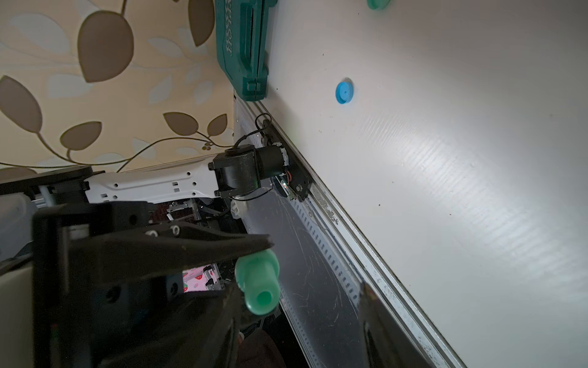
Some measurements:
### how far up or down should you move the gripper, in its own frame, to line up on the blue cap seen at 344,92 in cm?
6.3 cm up.

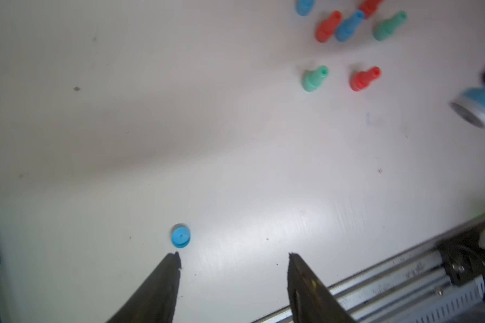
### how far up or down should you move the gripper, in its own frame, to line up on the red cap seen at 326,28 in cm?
13.3 cm up.

